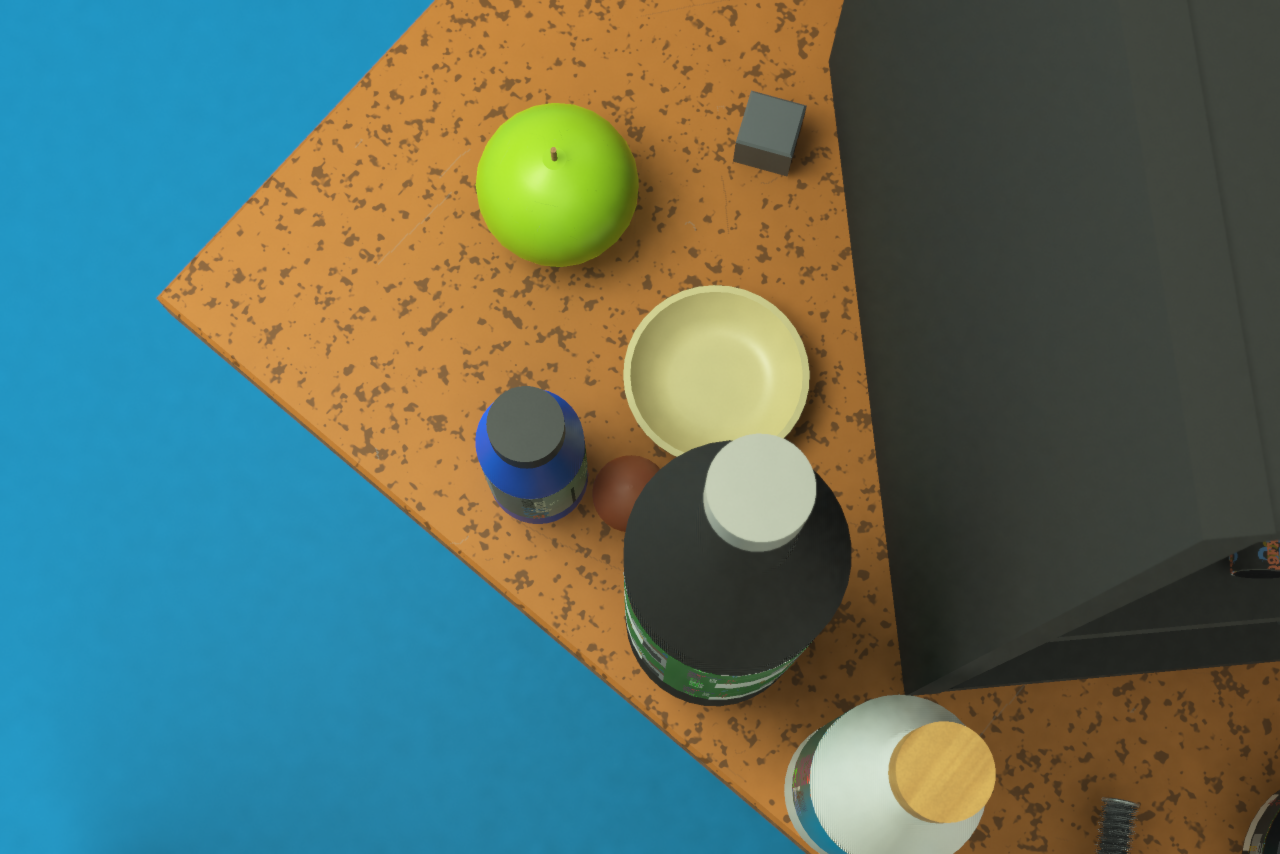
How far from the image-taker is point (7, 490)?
62.90 inches

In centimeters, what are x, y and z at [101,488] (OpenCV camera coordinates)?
(-46.6, 5.3, 159.8)

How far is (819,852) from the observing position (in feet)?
2.518

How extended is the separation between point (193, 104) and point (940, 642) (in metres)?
1.175

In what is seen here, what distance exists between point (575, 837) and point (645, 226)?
2.712ft

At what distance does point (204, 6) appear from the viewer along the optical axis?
66.79 inches

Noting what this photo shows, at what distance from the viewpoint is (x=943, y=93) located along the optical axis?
1.956 feet

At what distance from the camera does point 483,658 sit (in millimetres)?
1567

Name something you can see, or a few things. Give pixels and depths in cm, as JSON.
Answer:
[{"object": "bowl", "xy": [715, 369], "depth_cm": 81.4}]

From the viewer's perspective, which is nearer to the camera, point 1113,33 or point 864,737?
point 1113,33

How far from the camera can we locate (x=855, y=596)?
797 millimetres

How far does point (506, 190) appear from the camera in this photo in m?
0.775

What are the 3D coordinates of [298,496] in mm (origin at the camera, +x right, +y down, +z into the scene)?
(-296, 60, 1597)

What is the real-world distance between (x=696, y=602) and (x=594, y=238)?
248 millimetres

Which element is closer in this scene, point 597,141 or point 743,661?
point 743,661

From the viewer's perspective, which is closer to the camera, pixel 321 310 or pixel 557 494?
pixel 557 494

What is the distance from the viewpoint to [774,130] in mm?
816

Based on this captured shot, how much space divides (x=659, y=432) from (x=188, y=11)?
106.4 centimetres
